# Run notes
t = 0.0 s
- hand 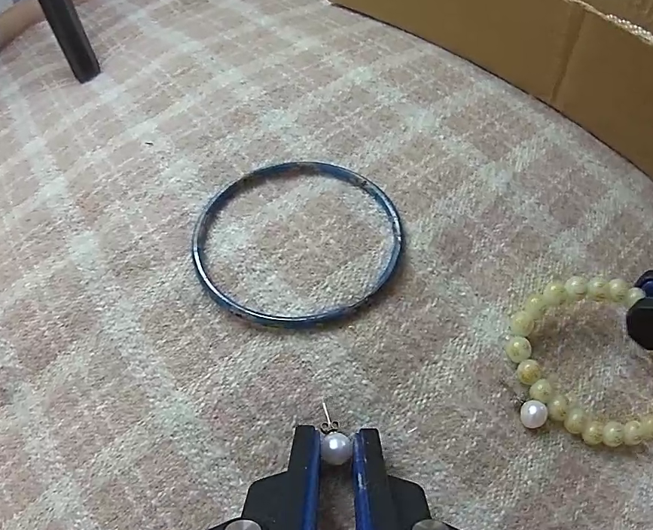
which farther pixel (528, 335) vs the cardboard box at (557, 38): the cardboard box at (557, 38)
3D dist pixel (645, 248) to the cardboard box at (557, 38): 9.7 cm
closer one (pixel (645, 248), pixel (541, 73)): pixel (645, 248)
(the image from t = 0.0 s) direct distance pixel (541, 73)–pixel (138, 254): 18.9 cm
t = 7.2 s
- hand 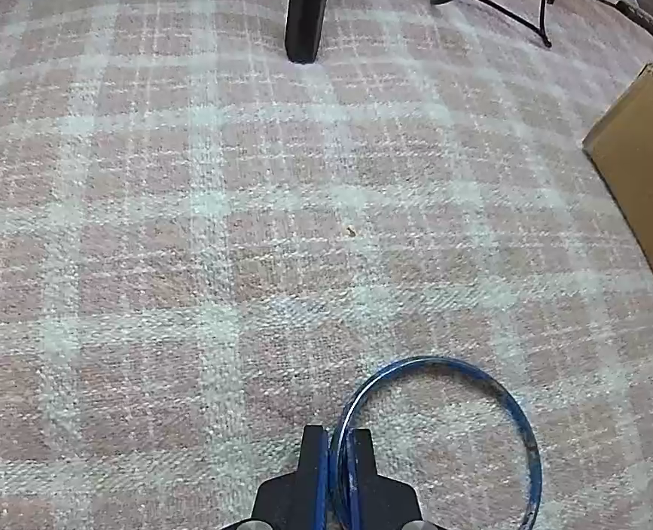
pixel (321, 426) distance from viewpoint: 11.3 cm
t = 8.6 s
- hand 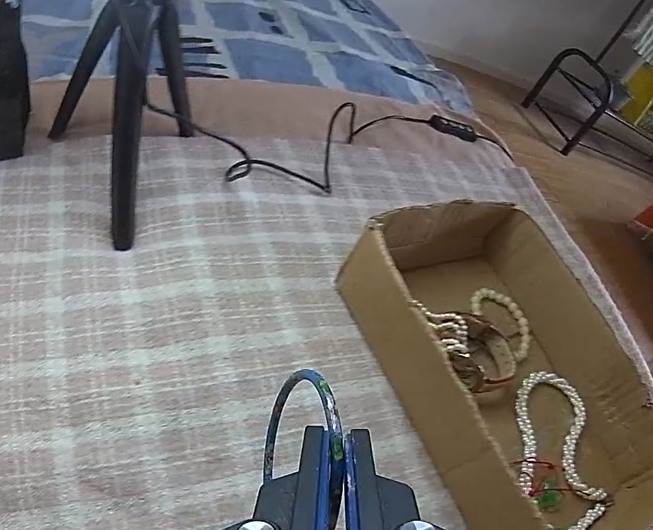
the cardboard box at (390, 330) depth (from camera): 27.0 cm
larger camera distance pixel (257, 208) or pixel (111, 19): pixel (257, 208)
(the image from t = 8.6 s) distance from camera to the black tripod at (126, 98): 24.8 cm
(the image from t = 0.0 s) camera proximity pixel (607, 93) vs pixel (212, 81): pixel (607, 93)
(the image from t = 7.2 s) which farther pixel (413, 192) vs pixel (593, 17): pixel (593, 17)
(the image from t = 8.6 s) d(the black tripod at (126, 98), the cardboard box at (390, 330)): 21.1 cm
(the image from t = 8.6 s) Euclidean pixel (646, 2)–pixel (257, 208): 187.8 cm
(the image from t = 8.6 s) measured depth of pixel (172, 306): 26.4 cm
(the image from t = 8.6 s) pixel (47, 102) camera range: 34.1 cm
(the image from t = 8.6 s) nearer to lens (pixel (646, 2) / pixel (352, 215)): pixel (352, 215)
